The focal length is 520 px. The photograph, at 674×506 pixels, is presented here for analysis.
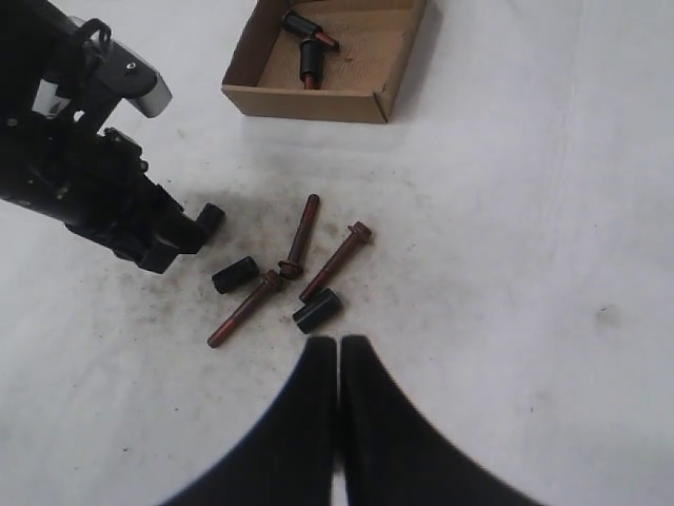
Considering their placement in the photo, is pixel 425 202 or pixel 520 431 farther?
pixel 425 202

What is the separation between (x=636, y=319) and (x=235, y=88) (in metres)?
0.36

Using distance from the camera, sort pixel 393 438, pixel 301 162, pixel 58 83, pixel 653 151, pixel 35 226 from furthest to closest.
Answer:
pixel 35 226
pixel 301 162
pixel 653 151
pixel 58 83
pixel 393 438

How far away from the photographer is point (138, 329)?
0.44 metres

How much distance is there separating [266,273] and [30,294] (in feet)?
0.83

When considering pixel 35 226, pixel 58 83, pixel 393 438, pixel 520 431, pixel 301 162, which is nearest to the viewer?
pixel 393 438

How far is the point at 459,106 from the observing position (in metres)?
0.43

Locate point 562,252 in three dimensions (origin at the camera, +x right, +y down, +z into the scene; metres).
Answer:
(0.152, 0.015, 0.351)

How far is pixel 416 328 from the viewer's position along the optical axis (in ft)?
1.18

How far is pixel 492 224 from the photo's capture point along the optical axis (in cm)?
37.6

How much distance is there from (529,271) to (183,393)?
10.63 inches

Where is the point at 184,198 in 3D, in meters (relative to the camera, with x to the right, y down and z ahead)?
(-0.143, -0.029, 0.483)

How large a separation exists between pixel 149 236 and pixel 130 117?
26.3 cm

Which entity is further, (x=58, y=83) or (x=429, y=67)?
(x=429, y=67)

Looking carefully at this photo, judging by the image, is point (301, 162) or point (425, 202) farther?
point (301, 162)

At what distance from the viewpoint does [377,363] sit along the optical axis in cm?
10.0

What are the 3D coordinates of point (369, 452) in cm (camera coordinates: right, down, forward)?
(0.4, 3.1, 7.2)

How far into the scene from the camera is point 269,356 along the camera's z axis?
38.7 cm

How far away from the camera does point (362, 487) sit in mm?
68

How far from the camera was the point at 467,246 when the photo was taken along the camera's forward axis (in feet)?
1.23

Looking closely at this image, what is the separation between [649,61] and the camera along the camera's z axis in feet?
1.28

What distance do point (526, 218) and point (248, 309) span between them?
0.718 feet

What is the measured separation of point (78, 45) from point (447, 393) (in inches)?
11.64
